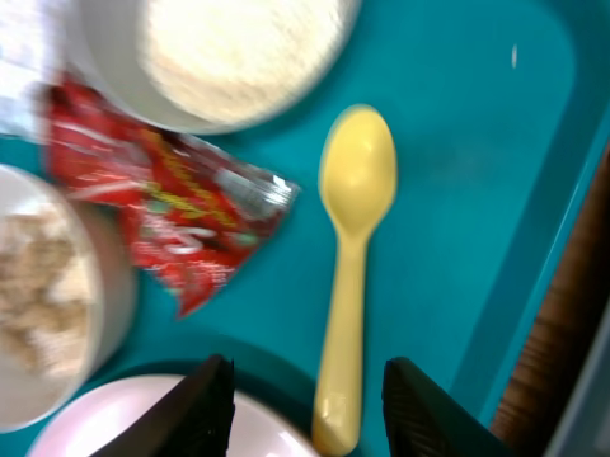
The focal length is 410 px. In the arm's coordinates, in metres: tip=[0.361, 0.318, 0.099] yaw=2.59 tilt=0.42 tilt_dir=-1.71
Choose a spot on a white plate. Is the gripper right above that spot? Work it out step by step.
White plate: at (94, 419)
Where the gripper would land: (344, 292)
Error right in the image ≈ -0.126 m
Error up in the image ≈ -0.070 m
Image right, in the arm's axes = (cos(yaw), sin(yaw)) = (cos(2.59), sin(2.59)) = (-0.852, 0.524)
Image up, in the arm's axes = (-sin(yaw), cos(yaw)) = (-0.524, -0.852)
Move = error right × image right + error up × image up = -0.126 × (-0.852, 0.524) + (-0.070) × (-0.524, -0.852) = (0.144, -0.006) m
Goal = tip + move = (0.361, 0.318) + (0.144, -0.006) = (0.505, 0.312) m
Length of the move = √(0.144² + (-0.006)²) = 0.144 m
Lined up (within 0.02 m)? 0.144 ≥ 0.02, so no
